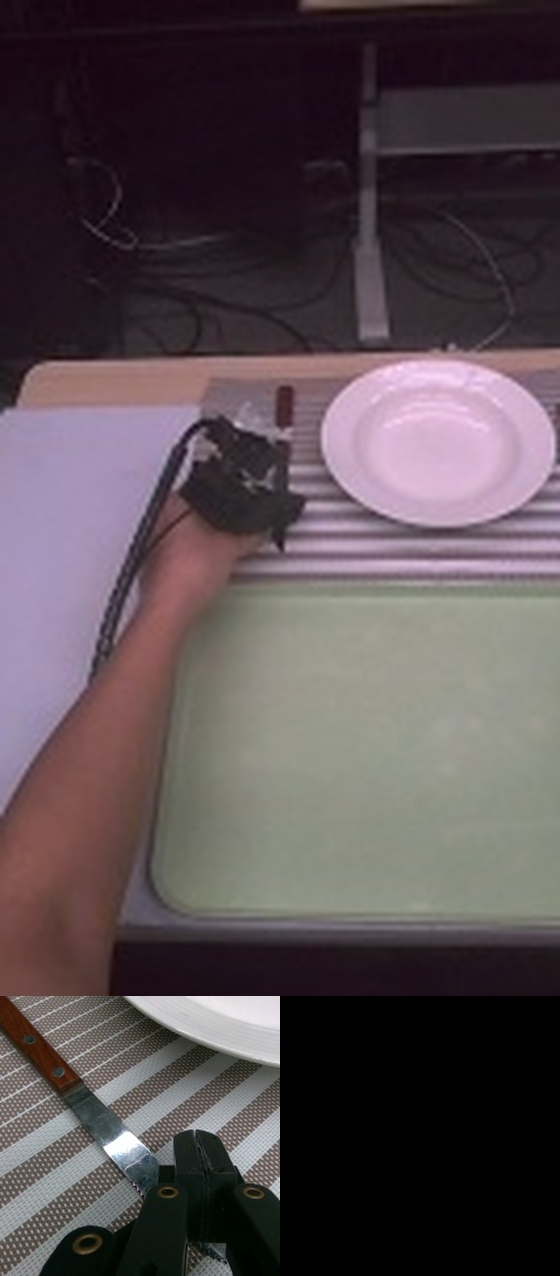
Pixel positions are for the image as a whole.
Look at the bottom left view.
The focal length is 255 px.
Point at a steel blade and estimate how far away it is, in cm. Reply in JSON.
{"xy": [111, 1132], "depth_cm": 11.7}
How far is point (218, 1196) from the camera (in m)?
0.077
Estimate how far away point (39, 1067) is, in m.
0.125
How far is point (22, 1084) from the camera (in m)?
0.128
